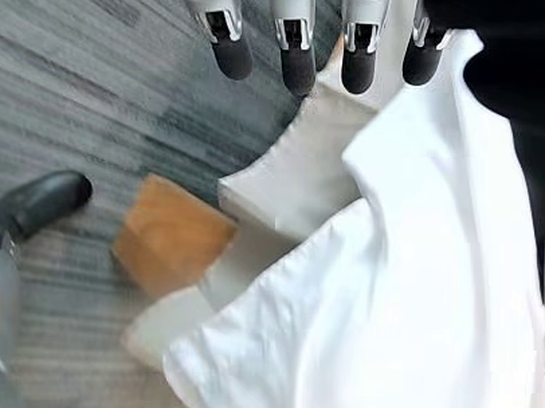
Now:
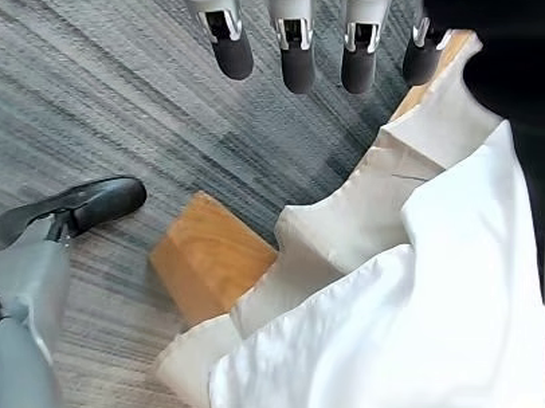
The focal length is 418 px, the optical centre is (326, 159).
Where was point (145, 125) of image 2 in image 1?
[72, 113]
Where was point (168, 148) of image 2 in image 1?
[103, 134]
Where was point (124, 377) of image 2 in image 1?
[111, 367]
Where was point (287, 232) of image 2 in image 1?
[230, 204]
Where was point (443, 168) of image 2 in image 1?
[376, 110]
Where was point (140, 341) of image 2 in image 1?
[119, 330]
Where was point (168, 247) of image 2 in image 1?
[127, 237]
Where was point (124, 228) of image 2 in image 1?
[77, 225]
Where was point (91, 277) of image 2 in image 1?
[53, 278]
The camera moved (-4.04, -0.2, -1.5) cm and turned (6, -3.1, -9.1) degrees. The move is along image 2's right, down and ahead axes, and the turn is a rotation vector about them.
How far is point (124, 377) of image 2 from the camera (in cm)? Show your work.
Match in image 1: (111, 367)
Lens distortion: small
With the camera's turn undone = (111, 367) rotated by (-6, 3.1, 9.1) degrees = (94, 381)
Shift in x = 94 - 124 = -30 px
Pixels from centre = 94 - 326 = -232 px
Depth = (focal length · move right - pixels from centre · move ahead) / shift = (418 · (-4.04) - (-232) · (-1.5)) / (-30) = (-1688.72 - 348) / (-30) = -2036.72 / (-30) = 67.9 cm
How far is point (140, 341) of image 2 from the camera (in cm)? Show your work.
Match in image 1: (119, 330)
Lens distortion: small
With the camera's turn undone = (119, 330) rotated by (-6, 3.1, 9.1) degrees = (110, 343)
Shift in x = 110 - 140 = -30 px
Pixels from centre = 110 - 326 = -216 px
Depth = (focal length · move right - pixels from centre · move ahead) / shift = (418 · (-4.04) - (-216) · (-1.5)) / (-30) = (-1688.72 - 324) / (-30) = -2012.72 / (-30) = 67.1 cm
